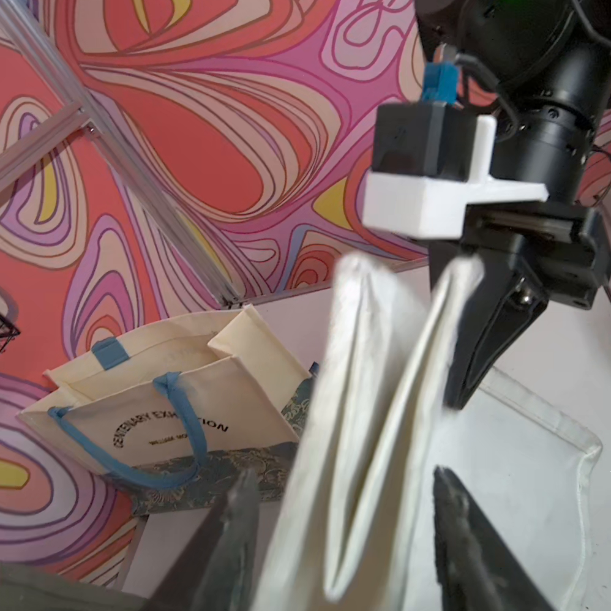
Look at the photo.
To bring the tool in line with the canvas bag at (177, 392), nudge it left.
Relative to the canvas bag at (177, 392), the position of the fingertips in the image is lower.
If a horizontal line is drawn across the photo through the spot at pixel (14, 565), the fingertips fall above it.
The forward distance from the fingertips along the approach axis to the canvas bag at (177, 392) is 11.1 in.
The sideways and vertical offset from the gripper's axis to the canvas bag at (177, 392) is 7.1 in left and 9.3 in down.
